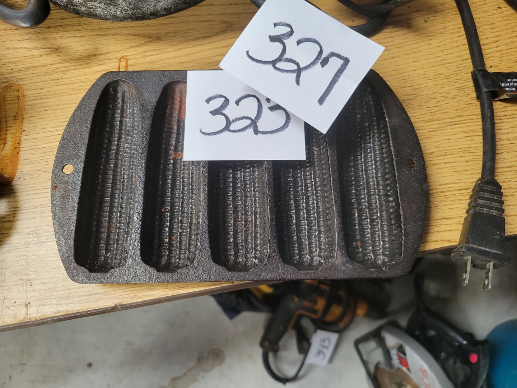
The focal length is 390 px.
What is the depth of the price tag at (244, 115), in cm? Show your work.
Edges: (184, 121), (303, 122)
True size parallel to the image plane ≈ 7.6 cm
Size in pixels = √((303 - 184)² + (122 - 121)²) = 119 px
Depth = focal length · true size / size in pixels = 390 · 7.6 / 119 = 24.9 cm
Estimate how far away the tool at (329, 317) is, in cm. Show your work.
Edges: (267, 372), (370, 300)
True size parallel to the image plane ≈ 28.6 cm
Size in pixels = √((370 - 267)² + (372 - 300)²) = 126 px
Depth = focal length · true size / size in pixels = 390 · 28.6 / 126 = 88.5 cm
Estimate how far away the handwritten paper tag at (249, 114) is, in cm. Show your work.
Edges: (184, 122), (304, 122)
True size parallel to the image plane ≈ 7.6 cm
Size in pixels = 304 - 184 = 120 px
Depth = focal length · true size / size in pixels = 390 · 7.6 / 120 = 24.7 cm
